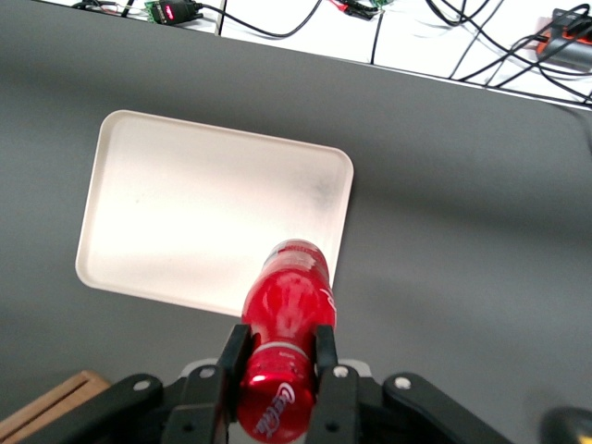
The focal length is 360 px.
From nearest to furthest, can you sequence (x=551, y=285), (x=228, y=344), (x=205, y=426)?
(x=205, y=426), (x=228, y=344), (x=551, y=285)

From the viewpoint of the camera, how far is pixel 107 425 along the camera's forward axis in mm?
89

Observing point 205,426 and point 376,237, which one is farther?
point 376,237

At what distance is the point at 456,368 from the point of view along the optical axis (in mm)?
527

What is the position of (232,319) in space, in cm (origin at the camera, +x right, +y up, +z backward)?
(-10.1, -14.4, -52.9)

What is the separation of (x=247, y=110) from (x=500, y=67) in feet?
1.265

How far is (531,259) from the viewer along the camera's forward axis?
1.728 feet

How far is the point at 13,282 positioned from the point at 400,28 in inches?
27.46

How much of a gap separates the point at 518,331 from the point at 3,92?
0.850 meters

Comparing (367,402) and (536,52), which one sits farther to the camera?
(536,52)

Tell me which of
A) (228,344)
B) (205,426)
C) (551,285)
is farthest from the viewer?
(551,285)

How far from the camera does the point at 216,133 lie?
1.729ft

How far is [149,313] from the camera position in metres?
0.529

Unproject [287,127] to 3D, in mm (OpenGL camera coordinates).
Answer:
(-20, 141, -527)

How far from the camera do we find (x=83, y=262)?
1.736ft

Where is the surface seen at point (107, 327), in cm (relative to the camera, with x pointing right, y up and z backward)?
(-28.9, -15.8, -53.0)

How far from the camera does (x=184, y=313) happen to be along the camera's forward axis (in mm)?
529

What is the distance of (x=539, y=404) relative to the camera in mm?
526

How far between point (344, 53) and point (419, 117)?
5.80 inches

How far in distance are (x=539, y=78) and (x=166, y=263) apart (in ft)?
2.046

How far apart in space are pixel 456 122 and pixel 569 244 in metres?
0.248

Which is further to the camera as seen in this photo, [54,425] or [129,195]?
[129,195]

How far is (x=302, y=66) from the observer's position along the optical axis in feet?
1.729
